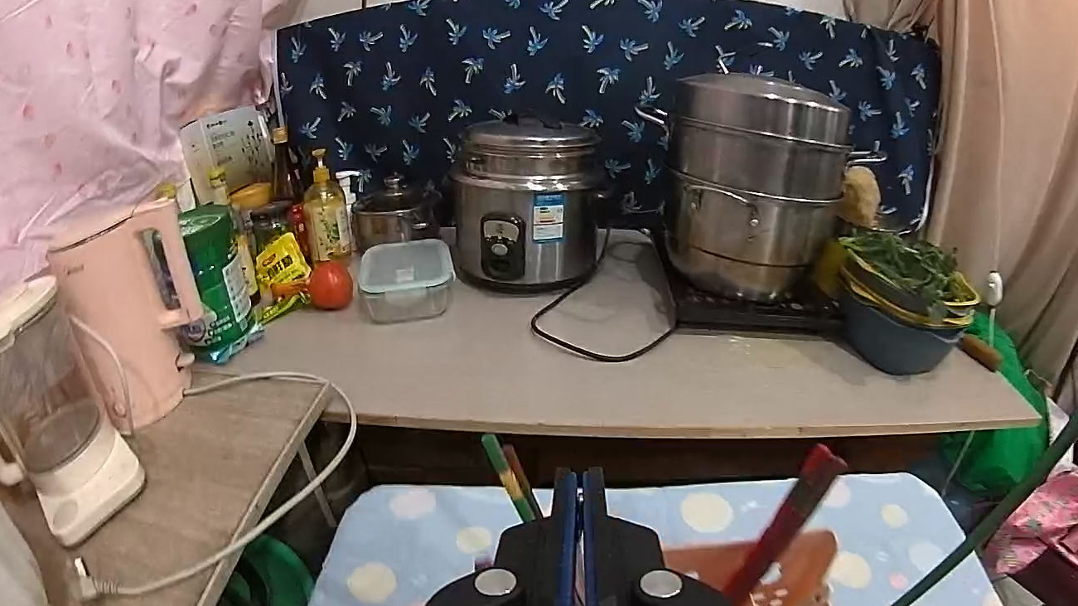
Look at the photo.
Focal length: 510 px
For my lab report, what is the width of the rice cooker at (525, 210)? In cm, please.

That'd be about 22.8 centimeters.

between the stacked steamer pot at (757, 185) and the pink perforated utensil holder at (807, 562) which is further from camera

Probably the stacked steamer pot.

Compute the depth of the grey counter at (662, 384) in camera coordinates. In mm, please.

The camera is 629 millimeters from the grey counter at (662, 384).

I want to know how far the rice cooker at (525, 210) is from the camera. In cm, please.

Around 73.7 centimeters.

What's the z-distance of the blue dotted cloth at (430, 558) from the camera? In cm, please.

Close to 43.7 centimeters.

